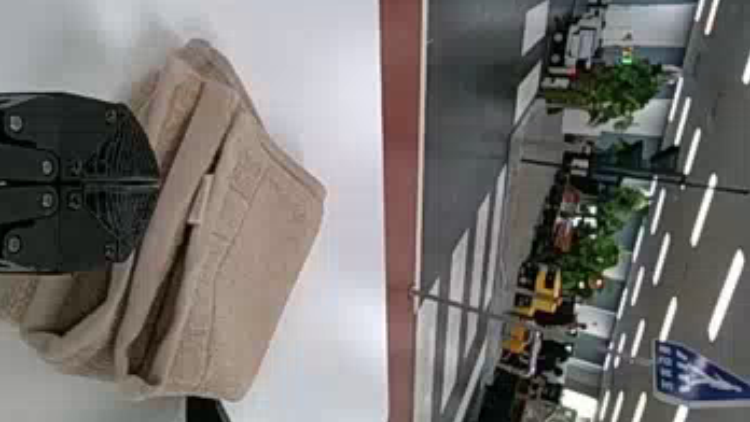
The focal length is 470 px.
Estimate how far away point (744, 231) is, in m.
5.290
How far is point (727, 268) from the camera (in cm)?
556.2
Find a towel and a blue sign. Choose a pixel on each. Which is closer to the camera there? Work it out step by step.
Towel: at (156, 324), depth ≈ 28.1 cm
Blue sign: at (695, 384), depth ≈ 249.8 cm
Compare the depths: 28.1 < 249.8
Closer to the camera: towel
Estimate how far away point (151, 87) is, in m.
0.275
